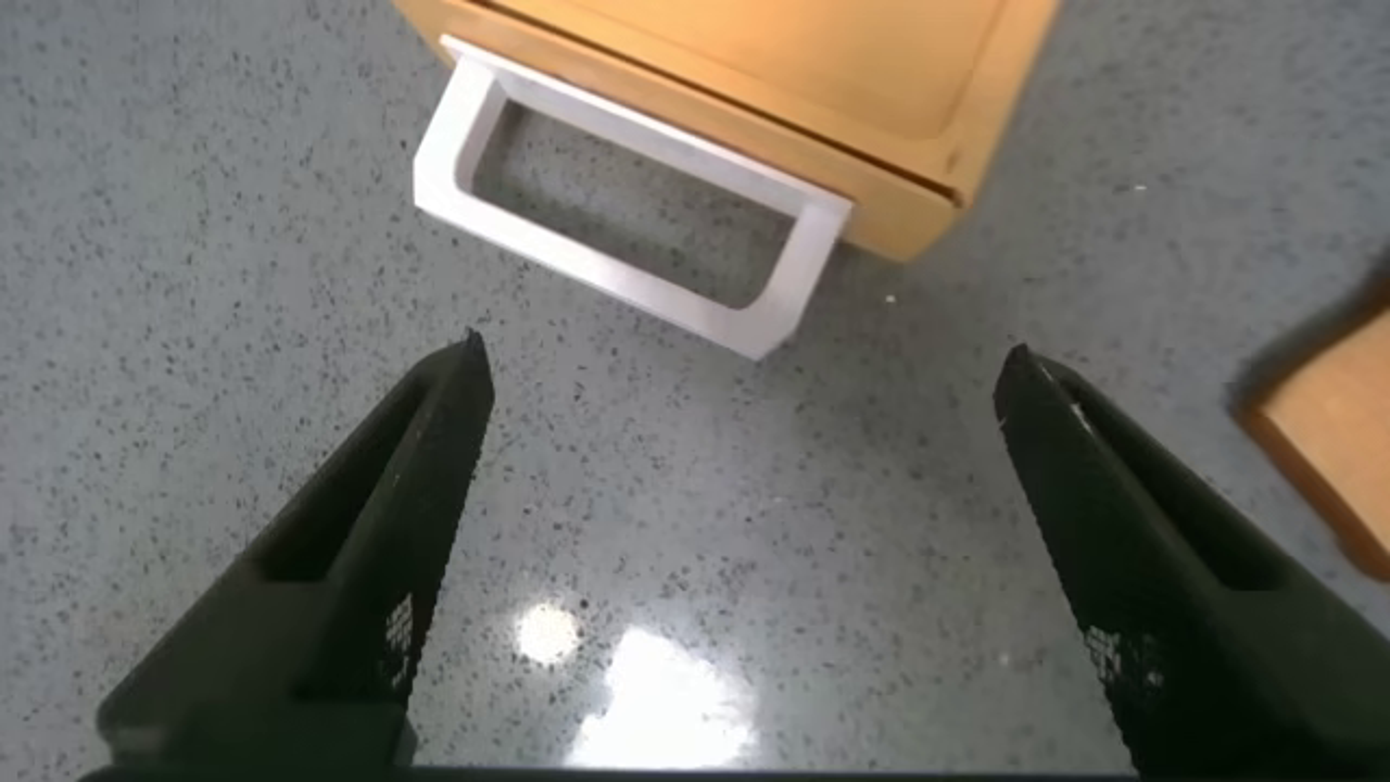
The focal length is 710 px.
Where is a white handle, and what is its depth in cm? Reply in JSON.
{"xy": [489, 83], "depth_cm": 24.4}
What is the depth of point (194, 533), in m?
0.289
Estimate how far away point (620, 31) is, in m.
0.205
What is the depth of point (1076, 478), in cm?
9.9
